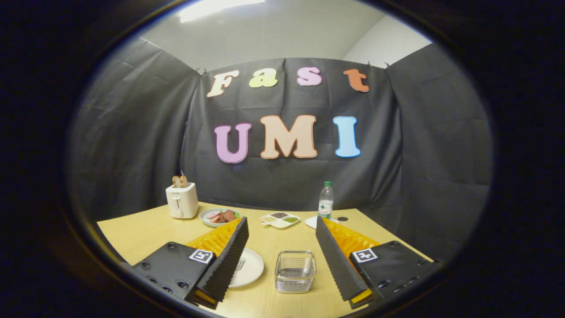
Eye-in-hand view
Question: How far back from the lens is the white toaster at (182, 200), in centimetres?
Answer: 53.3cm

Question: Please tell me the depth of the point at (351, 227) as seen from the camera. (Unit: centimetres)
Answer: 50.5cm

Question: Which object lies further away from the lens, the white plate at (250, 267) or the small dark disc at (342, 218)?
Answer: the small dark disc

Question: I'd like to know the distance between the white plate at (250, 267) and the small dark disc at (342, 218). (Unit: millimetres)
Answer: 499mm

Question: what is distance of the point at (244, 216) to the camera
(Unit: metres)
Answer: 0.665m

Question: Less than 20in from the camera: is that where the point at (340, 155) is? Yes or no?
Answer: no

